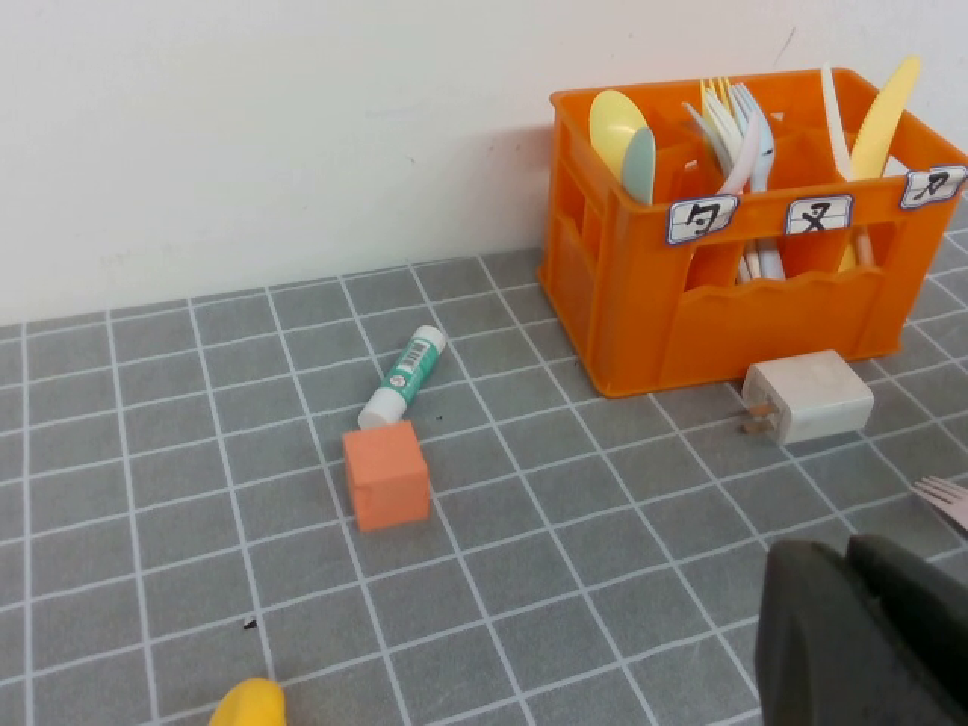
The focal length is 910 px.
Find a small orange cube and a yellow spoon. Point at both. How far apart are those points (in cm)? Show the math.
Small orange cube: at (387, 477), depth: about 44.8 cm
Yellow spoon: at (616, 117), depth: about 50.6 cm
Gap across the image: about 22.7 cm
Depth gap = 50.6 - 44.8 = 5.8 cm
Straight-line distance = sqrt(gap across the image^2 + depth gap^2) = sqrt(22.7^2 + 5.8^2) = 23.4 cm
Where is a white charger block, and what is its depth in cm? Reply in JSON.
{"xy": [814, 392], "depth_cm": 51.6}
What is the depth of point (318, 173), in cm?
59.0
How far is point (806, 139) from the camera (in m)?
0.553
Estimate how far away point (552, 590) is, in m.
0.443
